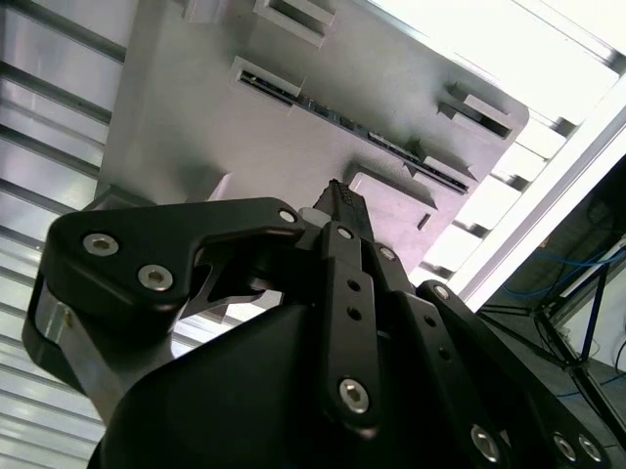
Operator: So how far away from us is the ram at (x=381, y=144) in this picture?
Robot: 21.2 centimetres
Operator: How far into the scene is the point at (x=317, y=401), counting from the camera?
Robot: 6.3 centimetres
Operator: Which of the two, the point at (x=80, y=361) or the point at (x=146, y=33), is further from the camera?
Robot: the point at (x=146, y=33)
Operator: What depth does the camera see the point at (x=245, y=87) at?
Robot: 19.4 centimetres
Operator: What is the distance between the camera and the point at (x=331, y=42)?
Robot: 20.3 centimetres
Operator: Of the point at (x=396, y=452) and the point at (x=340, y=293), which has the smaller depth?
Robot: the point at (x=396, y=452)
